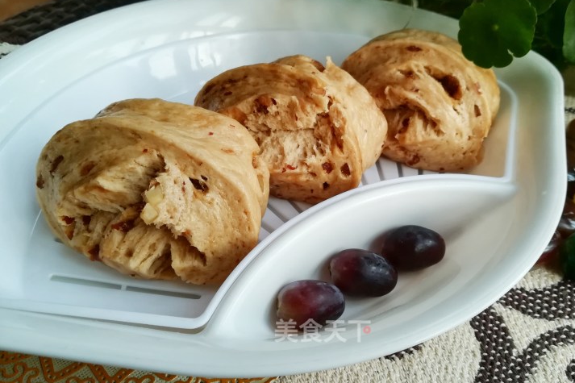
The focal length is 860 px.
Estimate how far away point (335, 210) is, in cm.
31.2
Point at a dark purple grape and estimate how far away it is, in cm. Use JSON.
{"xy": [310, 301], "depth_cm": 28.8}
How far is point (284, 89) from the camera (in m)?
0.327
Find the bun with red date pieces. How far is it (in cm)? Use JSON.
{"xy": [156, 189], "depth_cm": 28.4}
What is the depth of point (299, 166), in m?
0.332
